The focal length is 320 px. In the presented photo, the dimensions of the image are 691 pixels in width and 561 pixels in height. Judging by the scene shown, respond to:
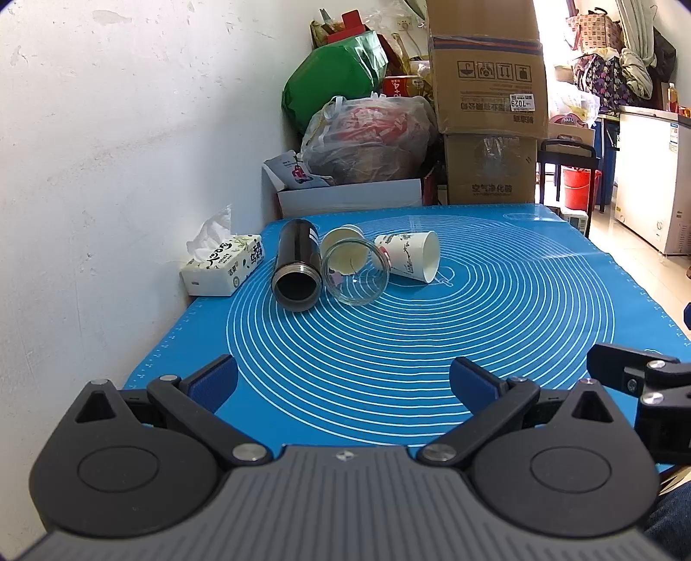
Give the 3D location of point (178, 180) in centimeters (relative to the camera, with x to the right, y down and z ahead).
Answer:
(-27.0, -16.3, 44.9)

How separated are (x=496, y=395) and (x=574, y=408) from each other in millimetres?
31

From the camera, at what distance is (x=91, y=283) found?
29.1 cm

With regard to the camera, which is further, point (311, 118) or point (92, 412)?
point (311, 118)

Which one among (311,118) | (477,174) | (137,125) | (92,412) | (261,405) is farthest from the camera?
(311,118)

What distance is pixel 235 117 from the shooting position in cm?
60.7

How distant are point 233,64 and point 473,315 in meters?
0.700

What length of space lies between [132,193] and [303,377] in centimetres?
33.0

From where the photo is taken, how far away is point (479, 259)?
463 mm

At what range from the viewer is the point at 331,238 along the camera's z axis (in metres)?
0.448

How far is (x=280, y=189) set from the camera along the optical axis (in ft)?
2.728

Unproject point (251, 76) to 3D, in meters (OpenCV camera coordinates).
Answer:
(-0.238, -0.512, 0.662)

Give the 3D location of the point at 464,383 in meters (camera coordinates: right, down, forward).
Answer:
(0.048, 0.042, 0.121)

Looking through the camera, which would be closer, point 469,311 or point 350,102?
point 469,311

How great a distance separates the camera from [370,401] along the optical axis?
0.260 meters

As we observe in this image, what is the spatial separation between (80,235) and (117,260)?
0.218 feet

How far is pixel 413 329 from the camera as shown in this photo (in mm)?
341

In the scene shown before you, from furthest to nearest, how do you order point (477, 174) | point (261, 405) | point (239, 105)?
point (477, 174) → point (239, 105) → point (261, 405)

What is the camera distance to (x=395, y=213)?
704mm

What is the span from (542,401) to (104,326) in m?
0.418

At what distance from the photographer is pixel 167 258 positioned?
0.431 meters

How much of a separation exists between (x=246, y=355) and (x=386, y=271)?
20.0cm

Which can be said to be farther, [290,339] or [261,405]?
[290,339]
